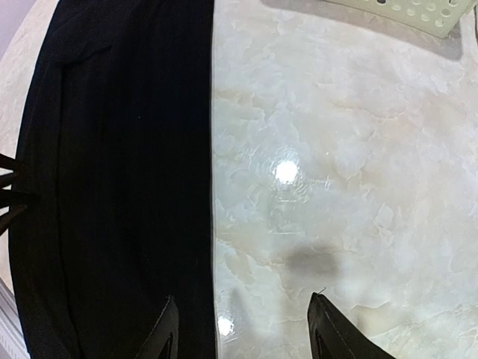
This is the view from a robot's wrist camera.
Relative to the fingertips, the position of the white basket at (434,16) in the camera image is higher.
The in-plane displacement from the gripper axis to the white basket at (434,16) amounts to 17.1 cm to the right and 15.5 cm up.
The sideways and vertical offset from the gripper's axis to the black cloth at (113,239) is 11.4 cm to the left and 4.9 cm down.
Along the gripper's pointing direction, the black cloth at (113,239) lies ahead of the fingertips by 10.2 cm.
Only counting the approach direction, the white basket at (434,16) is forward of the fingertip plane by 13.0 cm.
